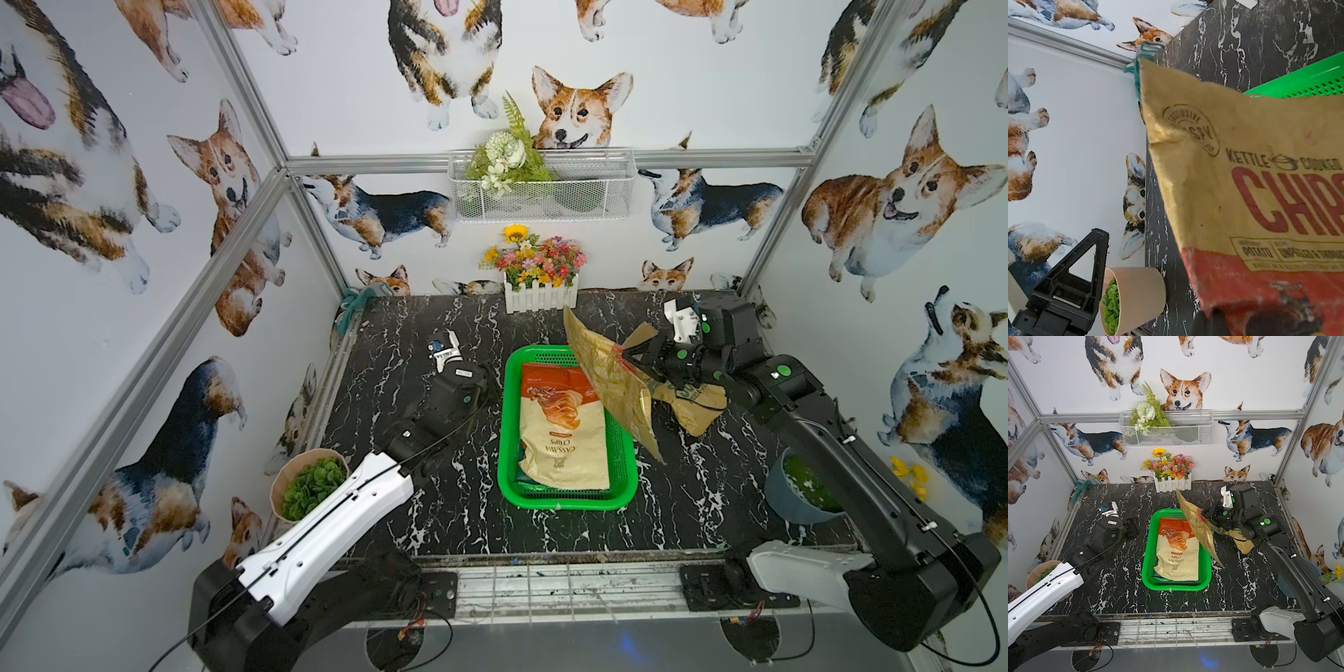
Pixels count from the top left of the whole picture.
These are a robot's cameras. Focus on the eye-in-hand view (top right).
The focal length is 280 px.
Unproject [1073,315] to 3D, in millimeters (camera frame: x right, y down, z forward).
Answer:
(-101, 139, 297)

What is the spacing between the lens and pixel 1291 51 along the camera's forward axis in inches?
16.39

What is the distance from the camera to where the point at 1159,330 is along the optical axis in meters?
0.706

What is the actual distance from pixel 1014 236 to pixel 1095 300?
500 mm

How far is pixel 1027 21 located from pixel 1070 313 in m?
0.712

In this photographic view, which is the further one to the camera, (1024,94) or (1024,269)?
(1024,94)

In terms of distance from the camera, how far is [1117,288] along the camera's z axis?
0.615 metres

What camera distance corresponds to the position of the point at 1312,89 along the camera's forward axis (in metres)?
0.295

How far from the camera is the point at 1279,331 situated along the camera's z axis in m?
0.090

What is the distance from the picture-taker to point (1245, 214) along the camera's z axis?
0.117 m

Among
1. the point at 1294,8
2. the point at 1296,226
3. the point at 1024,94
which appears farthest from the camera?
the point at 1024,94

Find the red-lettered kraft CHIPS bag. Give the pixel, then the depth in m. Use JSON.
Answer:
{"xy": [1288, 189], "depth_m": 0.133}

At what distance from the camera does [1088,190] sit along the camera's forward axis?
0.814m

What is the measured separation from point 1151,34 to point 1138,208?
479 millimetres

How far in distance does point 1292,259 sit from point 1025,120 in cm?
78.1

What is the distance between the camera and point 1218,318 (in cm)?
8.3

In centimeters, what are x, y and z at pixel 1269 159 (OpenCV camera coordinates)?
(4.9, -0.4, 13.9)

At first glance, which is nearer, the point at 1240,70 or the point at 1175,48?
the point at 1240,70
